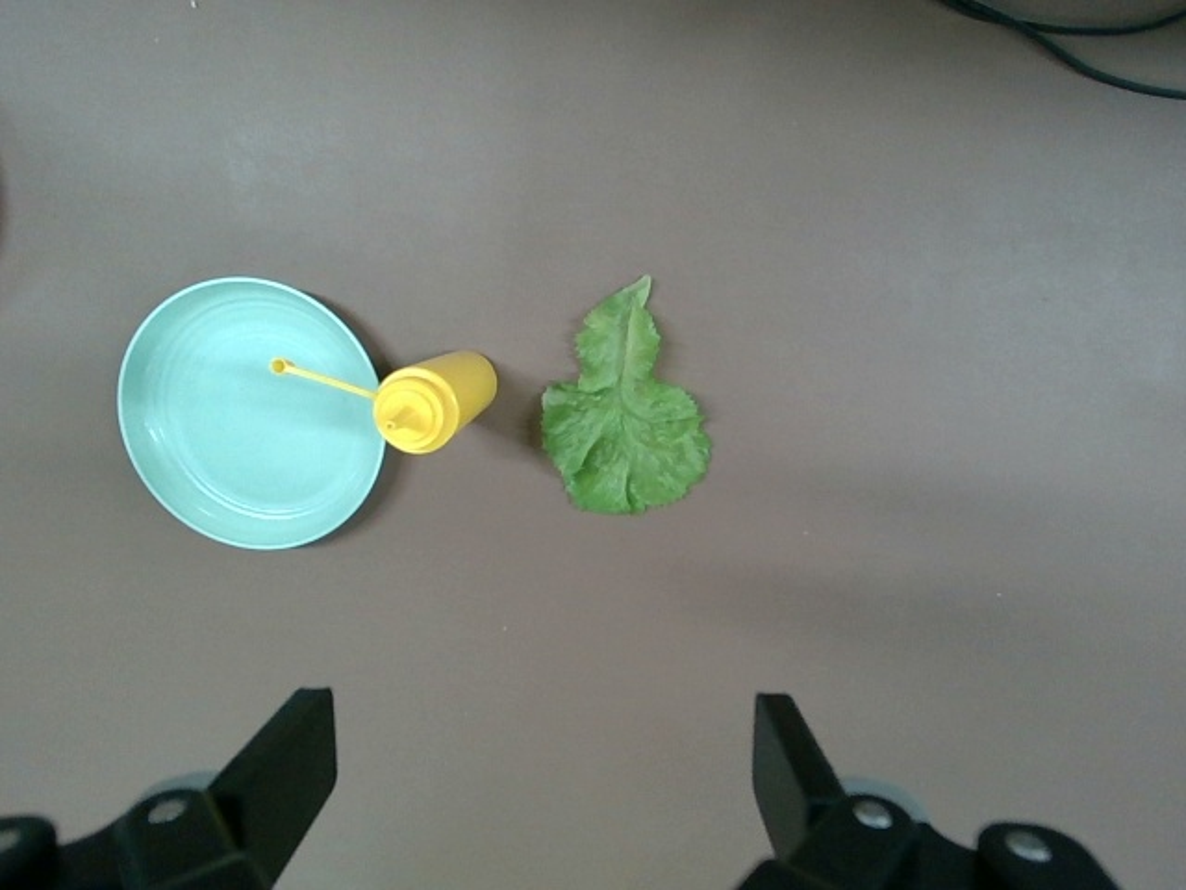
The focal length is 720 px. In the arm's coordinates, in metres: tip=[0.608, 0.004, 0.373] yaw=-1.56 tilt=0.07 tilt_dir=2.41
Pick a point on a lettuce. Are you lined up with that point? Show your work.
Lettuce: at (623, 425)
Spot straight below the gripper: (603, 445)
Error right in the picture ≈ 0.015 m
Error up in the picture ≈ 0.014 m
Picture right, in the arm's axes = (cos(yaw), sin(yaw)) = (cos(-1.56), sin(-1.56)) = (0.011, -1.000)
Picture up, in the arm's axes = (-sin(yaw), cos(yaw)) = (1.000, 0.011)
Move = error right × picture right + error up × picture up = 0.015 × (0.011, -1.000) + 0.014 × (1.000, 0.011) = (0.014, -0.015) m
Target = tip + move = (0.608, 0.004) + (0.014, -0.015) = (0.622, -0.011) m
Length of the move = √(0.014² + (-0.015)²) = 0.021 m
Lined up (within 0.02 m)? 0.021 ≥ 0.02, so no
